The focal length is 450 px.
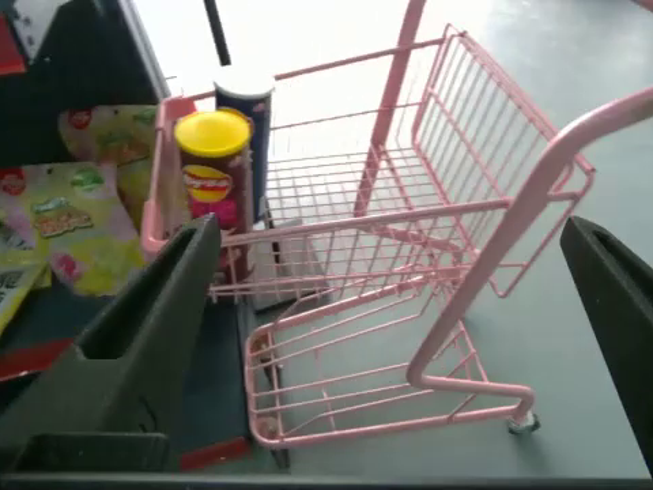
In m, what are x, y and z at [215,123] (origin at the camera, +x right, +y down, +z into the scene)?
(-0.106, -0.117, 0.438)

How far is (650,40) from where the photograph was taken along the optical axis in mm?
2319

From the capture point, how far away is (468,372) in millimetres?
1124

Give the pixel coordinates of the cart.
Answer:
[493, 204]

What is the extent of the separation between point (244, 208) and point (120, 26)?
376 mm

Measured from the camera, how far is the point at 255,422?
0.933 m

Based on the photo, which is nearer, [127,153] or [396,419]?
[127,153]

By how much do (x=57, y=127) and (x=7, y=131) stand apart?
0.229 ft

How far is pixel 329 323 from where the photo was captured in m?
1.220

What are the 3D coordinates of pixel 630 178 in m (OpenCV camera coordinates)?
(1.126, -0.244, 1.584)

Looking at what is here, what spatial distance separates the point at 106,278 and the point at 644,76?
2.516 m

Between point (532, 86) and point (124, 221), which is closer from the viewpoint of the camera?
point (124, 221)

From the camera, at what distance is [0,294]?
0.680 meters

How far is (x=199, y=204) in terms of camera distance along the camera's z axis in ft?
1.538

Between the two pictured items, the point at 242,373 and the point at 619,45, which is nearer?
the point at 242,373

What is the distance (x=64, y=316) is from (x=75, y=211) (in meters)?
0.172

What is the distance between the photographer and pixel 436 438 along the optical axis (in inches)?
41.05

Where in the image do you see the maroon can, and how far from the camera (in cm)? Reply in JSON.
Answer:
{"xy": [215, 172], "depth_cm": 43.8}

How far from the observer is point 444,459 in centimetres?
101.3
